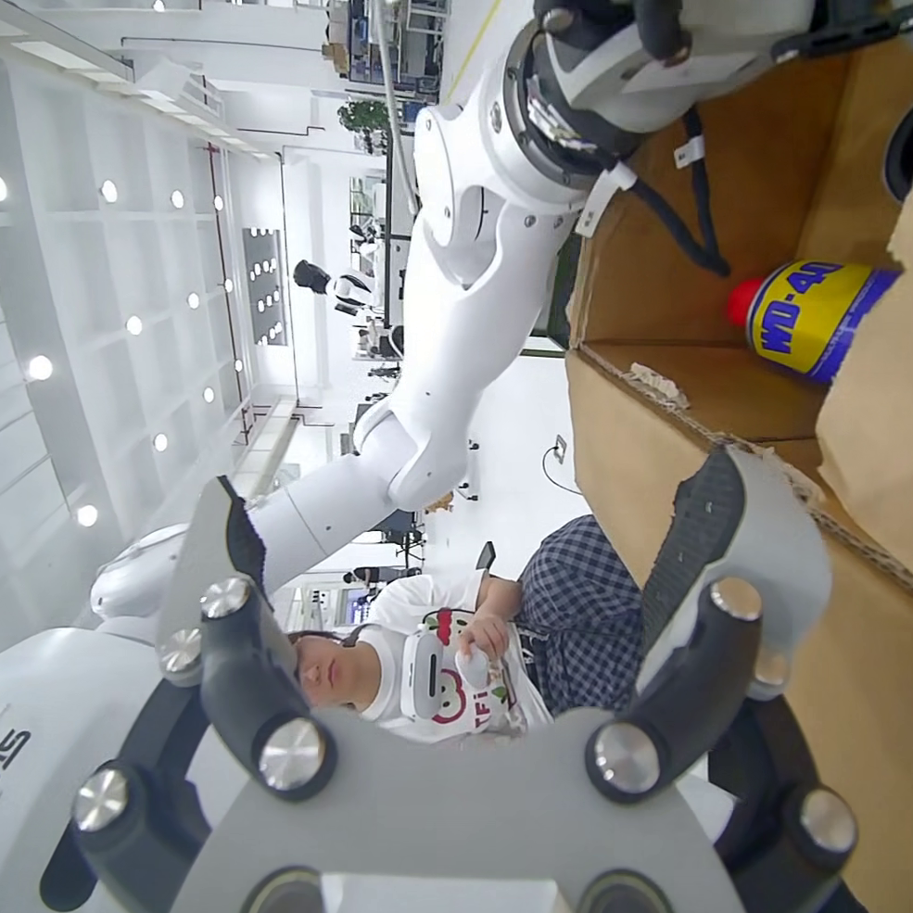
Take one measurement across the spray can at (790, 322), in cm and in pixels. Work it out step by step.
Actual size ≈ 5.8 cm
Edge pixels: (767, 359), (829, 262)
Size in pixels = sqrt((829 - 767)^2 + (359 - 262)^2) = 115 px
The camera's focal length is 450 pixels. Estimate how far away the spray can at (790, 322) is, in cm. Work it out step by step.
Depth = focal length * actual size / size in pixels = 450 * 5.8 / 115 = 22.7 cm
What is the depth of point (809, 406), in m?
0.207
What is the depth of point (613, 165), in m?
0.177
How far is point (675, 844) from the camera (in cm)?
4.9
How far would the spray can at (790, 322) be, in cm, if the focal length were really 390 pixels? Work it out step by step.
Depth = focal length * actual size / size in pixels = 390 * 5.8 / 115 = 19.7 cm
